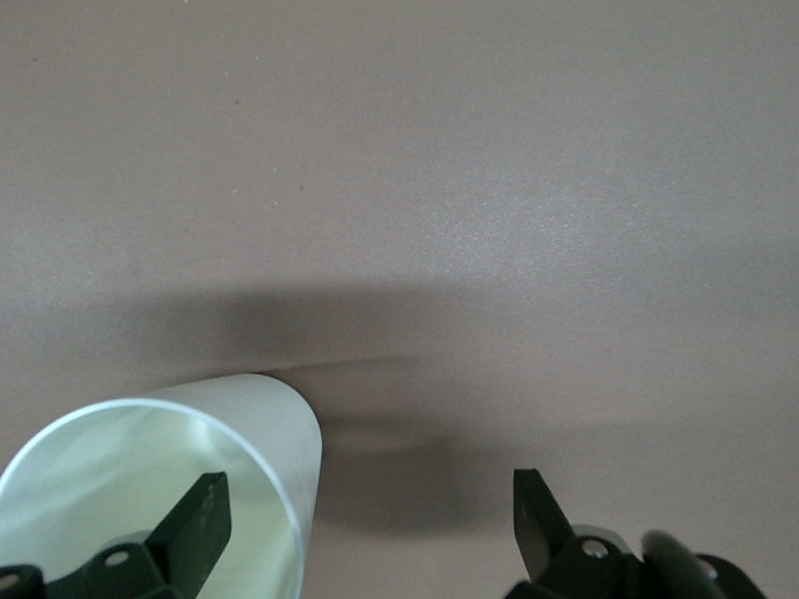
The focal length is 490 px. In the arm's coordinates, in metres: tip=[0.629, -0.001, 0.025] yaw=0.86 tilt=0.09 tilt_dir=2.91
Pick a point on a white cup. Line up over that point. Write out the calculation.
White cup: at (104, 473)
Where the gripper would land: (377, 448)
Gap right in the image ≈ -0.076 m
Gap up in the image ≈ 0.011 m (measured in the arm's xy plane; from this camera angle, the point appears below the landing spot)
Image right, in the arm's axes = (cos(yaw), sin(yaw)) = (cos(0.86), sin(0.86)) = (0.652, 0.758)
Image up, in the arm's axes = (-sin(yaw), cos(yaw)) = (-0.758, 0.652)
Move = gap right * image right + gap up * image up = -0.076 * (0.652, 0.758) + 0.011 * (-0.758, 0.652) = (-0.058, -0.050) m
Target = tip + move = (0.629, -0.001) + (-0.058, -0.050) = (0.571, -0.051) m
Distance to move = sqrt((-0.058)^2 + (-0.050)^2) = 0.077 m
Already lined up (within 0.02 m)? 0.077 >= 0.02, so no
